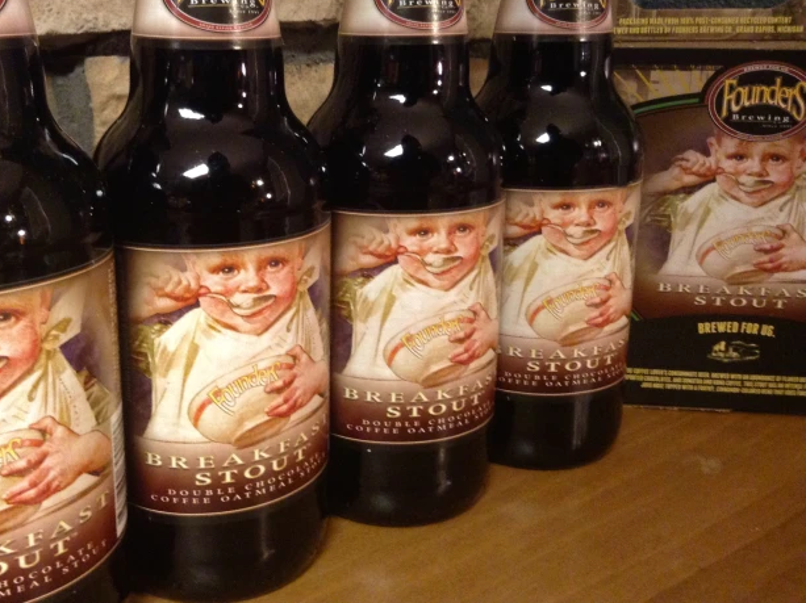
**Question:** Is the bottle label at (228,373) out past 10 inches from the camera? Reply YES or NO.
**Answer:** YES.

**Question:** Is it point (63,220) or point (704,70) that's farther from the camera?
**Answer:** Point (704,70).

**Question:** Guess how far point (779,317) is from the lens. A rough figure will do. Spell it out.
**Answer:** Twenty inches.

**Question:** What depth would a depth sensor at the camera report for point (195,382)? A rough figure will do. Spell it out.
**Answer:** Fourteen inches.

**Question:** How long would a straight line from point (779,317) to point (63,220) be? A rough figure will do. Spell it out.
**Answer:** Eleven inches.

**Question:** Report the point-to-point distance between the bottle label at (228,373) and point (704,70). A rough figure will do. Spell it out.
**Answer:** Eight inches.

